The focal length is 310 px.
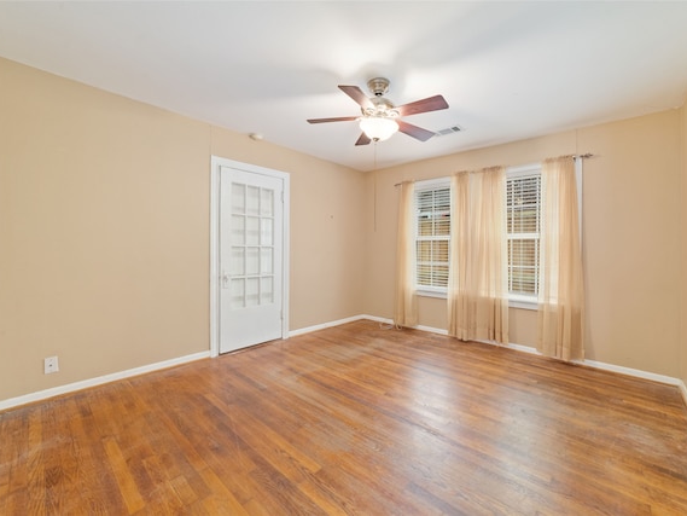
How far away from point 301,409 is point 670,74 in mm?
3965

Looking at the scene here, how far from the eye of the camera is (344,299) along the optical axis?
17.5ft

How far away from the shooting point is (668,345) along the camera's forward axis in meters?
2.89

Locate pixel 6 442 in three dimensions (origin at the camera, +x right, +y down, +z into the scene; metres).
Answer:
(-2.18, 1.20, 2.06)

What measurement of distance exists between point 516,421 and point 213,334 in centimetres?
317

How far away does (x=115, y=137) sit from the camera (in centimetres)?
296

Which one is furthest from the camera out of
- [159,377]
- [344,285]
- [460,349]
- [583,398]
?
[344,285]

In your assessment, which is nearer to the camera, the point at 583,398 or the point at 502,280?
the point at 583,398

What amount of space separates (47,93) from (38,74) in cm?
14

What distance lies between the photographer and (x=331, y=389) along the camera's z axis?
111 inches

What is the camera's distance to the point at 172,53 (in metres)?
2.32

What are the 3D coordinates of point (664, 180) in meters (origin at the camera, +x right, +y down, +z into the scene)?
(3.15, -0.76, 2.89)

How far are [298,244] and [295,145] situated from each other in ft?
4.58

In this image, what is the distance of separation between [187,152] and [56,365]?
232 cm

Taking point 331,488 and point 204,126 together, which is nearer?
point 331,488

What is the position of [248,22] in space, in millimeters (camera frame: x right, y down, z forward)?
(-603, -1501, 1976)

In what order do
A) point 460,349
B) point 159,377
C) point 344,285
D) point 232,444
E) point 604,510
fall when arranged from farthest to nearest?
1. point 344,285
2. point 460,349
3. point 159,377
4. point 232,444
5. point 604,510

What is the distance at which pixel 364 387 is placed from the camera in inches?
113

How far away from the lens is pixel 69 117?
2728 millimetres

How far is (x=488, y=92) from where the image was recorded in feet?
8.92

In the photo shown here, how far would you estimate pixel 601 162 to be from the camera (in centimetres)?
324

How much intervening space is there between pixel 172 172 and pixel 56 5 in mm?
1555

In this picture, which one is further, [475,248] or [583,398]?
[475,248]
